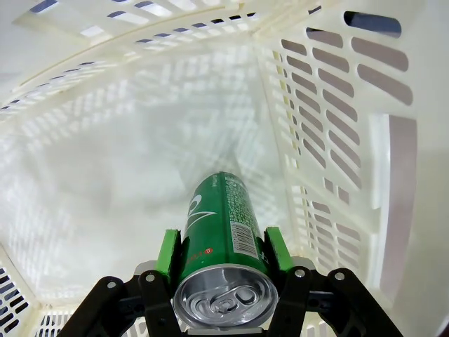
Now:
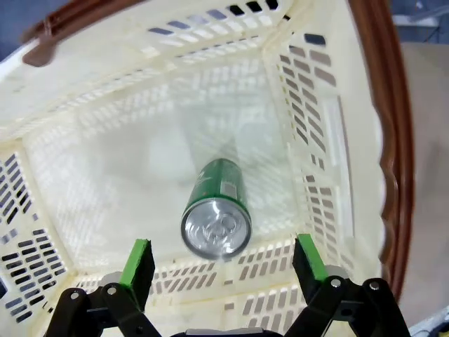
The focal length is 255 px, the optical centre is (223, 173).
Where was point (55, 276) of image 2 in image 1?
[17, 315]
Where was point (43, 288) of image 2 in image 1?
[6, 330]
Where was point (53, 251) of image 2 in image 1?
[11, 285]
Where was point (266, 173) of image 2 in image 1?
[257, 190]
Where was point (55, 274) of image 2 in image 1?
[16, 311]
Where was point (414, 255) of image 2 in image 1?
hidden
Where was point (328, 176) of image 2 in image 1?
[357, 216]
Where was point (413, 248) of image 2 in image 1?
hidden
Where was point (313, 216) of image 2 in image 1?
[317, 247]
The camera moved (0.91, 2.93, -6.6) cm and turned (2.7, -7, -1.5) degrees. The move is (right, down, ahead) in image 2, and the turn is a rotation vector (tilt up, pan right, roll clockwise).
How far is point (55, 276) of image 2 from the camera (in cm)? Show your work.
Match in image 1: (17, 315)
Lens distortion: too large to triangulate
Depth by eye ≈ 29.7 cm
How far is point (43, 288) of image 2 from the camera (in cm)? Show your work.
Match in image 1: (6, 330)
Lens distortion: too large to triangulate
Depth by eye ≈ 26.4 cm
